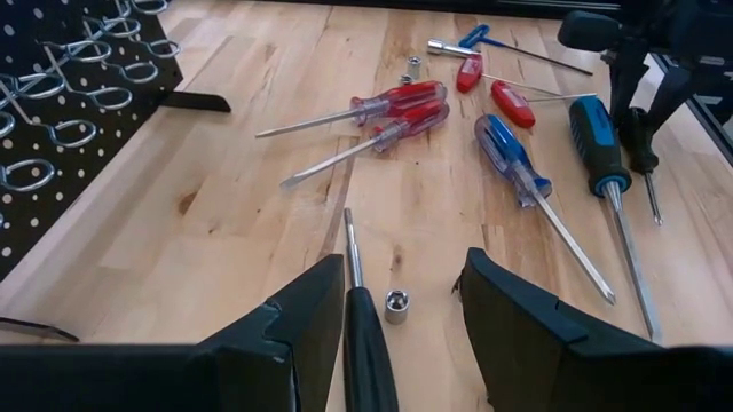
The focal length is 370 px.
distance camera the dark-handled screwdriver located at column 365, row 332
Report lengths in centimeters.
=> 22.8 centimeters
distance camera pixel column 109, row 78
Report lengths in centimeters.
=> 30.1 centimeters
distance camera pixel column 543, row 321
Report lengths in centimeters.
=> 6.7 centimeters
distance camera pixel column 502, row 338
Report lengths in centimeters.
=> 7.9 centimeters
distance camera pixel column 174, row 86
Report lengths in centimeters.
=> 39.8 centimeters
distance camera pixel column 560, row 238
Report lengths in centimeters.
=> 28.8 centimeters
